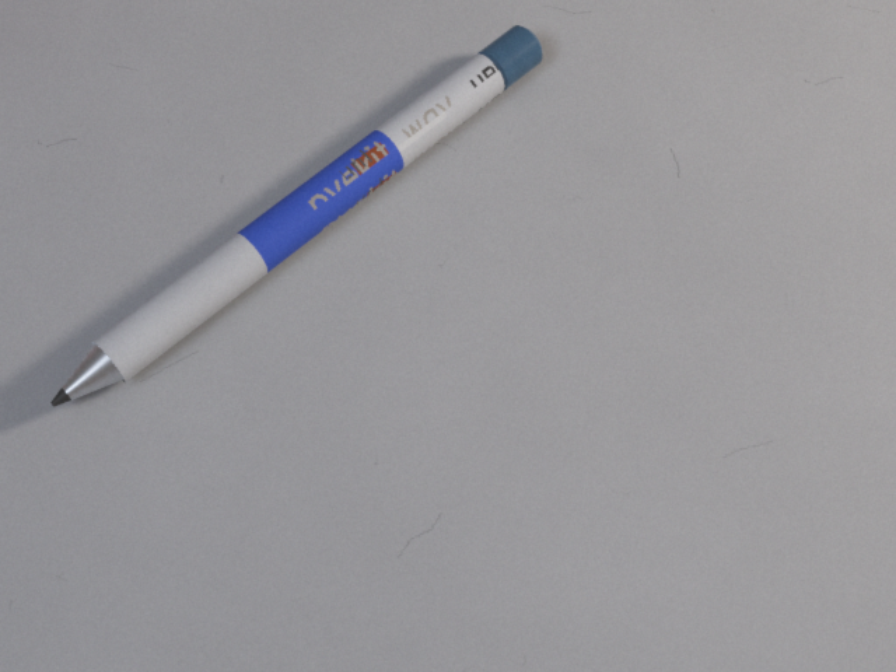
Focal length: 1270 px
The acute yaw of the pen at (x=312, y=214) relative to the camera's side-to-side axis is 44°.
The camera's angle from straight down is 30°.
